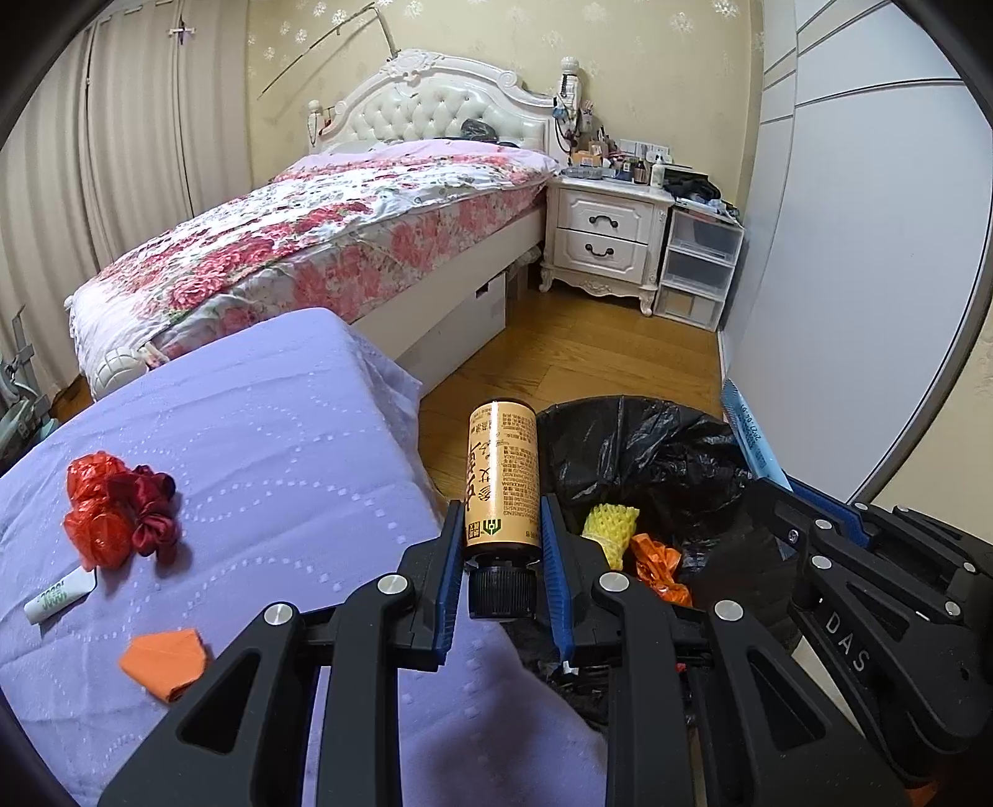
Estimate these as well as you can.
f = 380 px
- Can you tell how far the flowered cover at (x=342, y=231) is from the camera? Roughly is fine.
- 25 in.
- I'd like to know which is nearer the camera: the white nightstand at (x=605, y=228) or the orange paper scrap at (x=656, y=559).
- The orange paper scrap.
